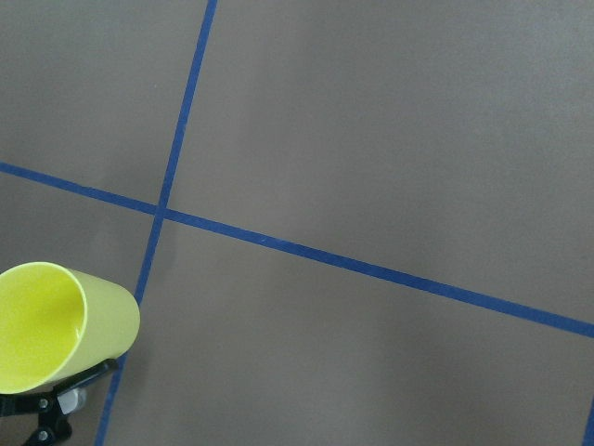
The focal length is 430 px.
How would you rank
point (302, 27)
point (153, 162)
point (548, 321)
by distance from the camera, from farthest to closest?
1. point (153, 162)
2. point (302, 27)
3. point (548, 321)

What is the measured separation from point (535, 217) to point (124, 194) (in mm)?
371

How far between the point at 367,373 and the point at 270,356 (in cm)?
8.5

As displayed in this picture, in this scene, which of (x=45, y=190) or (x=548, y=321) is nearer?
(x=548, y=321)

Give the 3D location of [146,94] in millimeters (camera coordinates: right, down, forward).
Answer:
(-152, -127, 429)

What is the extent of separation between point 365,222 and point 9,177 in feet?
1.264

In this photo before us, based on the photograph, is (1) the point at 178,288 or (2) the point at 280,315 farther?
(1) the point at 178,288

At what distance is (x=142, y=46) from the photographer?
435mm

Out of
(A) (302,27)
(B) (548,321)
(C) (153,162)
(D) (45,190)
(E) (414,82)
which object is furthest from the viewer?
(D) (45,190)

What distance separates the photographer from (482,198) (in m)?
0.345

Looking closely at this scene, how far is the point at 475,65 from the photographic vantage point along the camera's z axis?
0.354 meters

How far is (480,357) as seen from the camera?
1.106 feet

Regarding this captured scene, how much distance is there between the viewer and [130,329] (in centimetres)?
30.5

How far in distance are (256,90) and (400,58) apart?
0.434 ft

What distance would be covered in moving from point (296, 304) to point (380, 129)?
16.9cm

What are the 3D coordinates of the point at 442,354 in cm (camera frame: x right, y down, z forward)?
(11.7, 10.7, 34.4)

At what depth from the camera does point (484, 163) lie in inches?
13.65

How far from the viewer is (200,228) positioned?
40.4cm

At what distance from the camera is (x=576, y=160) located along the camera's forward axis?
0.330 meters

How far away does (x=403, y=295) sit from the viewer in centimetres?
35.5

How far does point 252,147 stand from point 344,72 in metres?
0.107

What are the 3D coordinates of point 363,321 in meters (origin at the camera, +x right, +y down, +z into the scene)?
(0.056, 0.084, 0.361)

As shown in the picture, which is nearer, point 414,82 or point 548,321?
point 548,321
